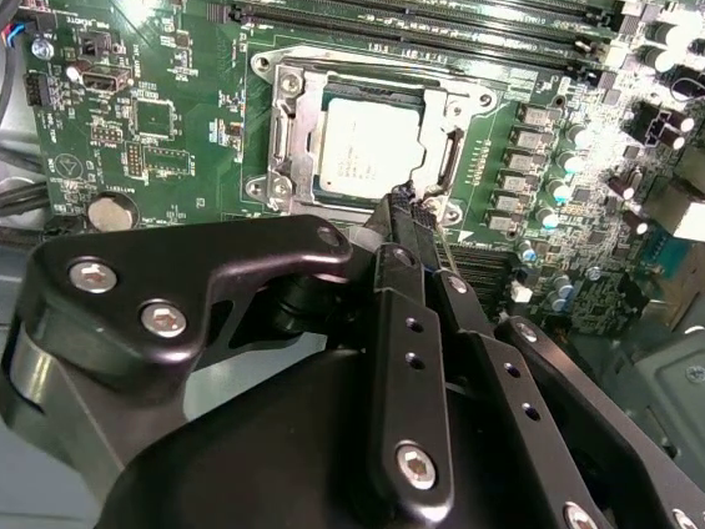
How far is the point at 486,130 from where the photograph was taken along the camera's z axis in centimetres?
21.4

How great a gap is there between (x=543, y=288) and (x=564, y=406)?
16.9cm

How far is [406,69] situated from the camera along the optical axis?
0.653 feet

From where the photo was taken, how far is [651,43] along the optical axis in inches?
7.59

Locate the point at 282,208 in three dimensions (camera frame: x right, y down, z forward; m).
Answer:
(-0.033, -0.026, 0.232)

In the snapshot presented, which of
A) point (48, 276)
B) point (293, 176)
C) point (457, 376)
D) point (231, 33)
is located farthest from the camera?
point (293, 176)

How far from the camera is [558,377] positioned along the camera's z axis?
10.6 centimetres

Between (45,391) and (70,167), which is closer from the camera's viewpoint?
(45,391)

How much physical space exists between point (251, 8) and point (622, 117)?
16.2 cm

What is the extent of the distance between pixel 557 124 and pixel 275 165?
125mm

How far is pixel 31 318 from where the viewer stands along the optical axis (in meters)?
0.068

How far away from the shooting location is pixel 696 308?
22.4 centimetres

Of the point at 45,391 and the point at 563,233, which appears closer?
the point at 45,391

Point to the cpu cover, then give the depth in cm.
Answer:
[293,134], 20.9 cm

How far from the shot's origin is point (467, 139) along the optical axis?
0.709 feet

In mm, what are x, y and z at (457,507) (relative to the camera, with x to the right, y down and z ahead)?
(15, 34, 69)

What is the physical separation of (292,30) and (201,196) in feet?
0.285

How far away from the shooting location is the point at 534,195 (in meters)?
0.231
